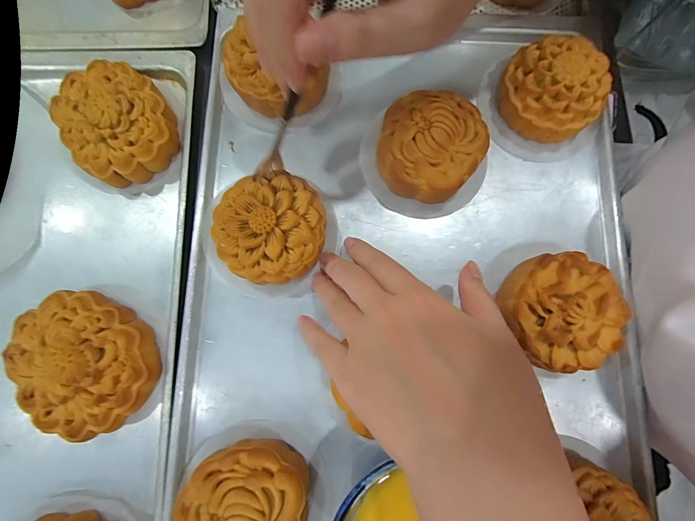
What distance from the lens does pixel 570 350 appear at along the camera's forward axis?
0.686 ft

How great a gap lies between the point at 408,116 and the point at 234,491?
257 millimetres

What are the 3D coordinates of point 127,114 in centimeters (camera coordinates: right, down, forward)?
(-15.3, -10.2, 23.8)

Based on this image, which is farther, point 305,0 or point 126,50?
point 126,50

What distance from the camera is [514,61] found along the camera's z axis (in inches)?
10.09

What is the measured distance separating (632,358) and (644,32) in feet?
3.97

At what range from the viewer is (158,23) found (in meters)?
0.28

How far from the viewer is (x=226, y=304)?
244mm

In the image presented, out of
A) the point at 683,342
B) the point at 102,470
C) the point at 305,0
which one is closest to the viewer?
the point at 305,0

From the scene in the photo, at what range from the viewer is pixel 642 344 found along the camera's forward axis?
0.24 metres

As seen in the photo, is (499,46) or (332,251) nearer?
(332,251)

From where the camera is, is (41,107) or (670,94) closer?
(41,107)

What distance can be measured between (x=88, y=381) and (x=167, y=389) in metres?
0.04

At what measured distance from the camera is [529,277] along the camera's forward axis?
0.22 metres

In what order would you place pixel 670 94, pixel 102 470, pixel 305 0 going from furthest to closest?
pixel 670 94 → pixel 102 470 → pixel 305 0

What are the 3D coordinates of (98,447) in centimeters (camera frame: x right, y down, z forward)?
(-16.6, 12.5, 22.7)

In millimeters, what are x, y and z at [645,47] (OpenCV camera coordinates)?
(881, -630, 1007)

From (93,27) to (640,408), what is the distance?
504 millimetres

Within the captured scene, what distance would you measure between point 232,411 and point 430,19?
250 millimetres

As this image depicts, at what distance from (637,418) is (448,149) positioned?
219 millimetres

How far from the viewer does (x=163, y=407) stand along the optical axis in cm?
22.9

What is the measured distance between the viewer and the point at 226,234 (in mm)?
220

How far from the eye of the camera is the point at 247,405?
0.23 metres
